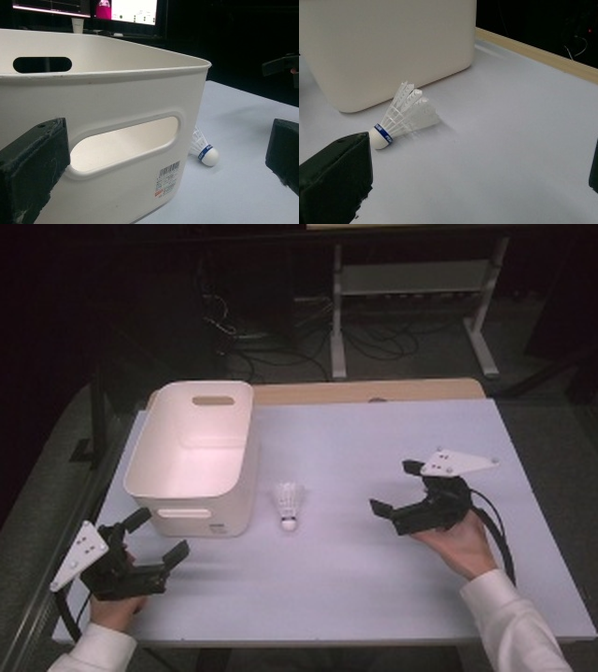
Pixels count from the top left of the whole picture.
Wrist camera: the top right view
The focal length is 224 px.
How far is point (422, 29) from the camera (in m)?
0.29
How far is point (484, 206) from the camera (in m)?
0.20
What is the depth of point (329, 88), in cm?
27.2
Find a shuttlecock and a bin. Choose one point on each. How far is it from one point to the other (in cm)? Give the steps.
Shuttlecock: pixel (402, 119), depth ≈ 25.0 cm
Bin: pixel (379, 46), depth ≈ 26.9 cm
Offset in the image plane ≈ 9.4 cm
Depth offset = 26.9 − 25.0 = 1.9 cm
Distance = √(offset in the image plane² + depth offset²) = √(9.4² + 1.9²) = 9.6 cm
